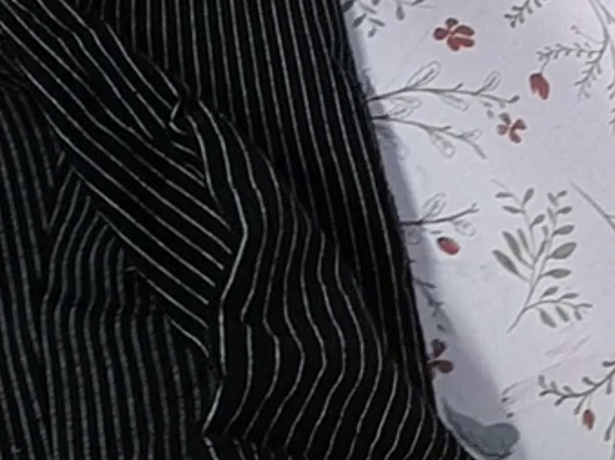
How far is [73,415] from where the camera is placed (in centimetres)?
16.7

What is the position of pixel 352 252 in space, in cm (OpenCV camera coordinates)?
(1.4, 0.7, 19.1)

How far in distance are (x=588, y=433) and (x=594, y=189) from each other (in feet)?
0.29

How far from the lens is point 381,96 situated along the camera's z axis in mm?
223

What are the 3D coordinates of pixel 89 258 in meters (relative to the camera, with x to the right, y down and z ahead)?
(-0.067, 0.009, 0.184)

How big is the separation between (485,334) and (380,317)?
3.7cm

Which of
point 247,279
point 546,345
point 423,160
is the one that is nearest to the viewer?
point 247,279

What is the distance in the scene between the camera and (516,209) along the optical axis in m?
0.21

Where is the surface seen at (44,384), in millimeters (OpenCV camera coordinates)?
(-78, 47, 170)

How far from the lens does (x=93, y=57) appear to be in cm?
18.0

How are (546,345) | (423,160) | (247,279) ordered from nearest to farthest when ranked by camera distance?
(247,279) → (546,345) → (423,160)

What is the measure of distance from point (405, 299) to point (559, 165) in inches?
3.27

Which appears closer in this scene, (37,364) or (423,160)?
(37,364)

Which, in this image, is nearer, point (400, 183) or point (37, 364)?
point (37, 364)

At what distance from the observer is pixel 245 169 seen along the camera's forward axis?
0.557 feet

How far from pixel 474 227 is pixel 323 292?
0.08 m

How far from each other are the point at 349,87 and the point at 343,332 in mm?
104

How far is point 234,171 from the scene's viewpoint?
17.0 centimetres

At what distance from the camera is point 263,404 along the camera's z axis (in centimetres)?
12.8

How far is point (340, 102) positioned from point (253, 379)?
0.377 feet

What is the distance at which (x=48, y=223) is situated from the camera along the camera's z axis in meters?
0.19

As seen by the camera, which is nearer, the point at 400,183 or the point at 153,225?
the point at 153,225

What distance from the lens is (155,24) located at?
21.8 cm
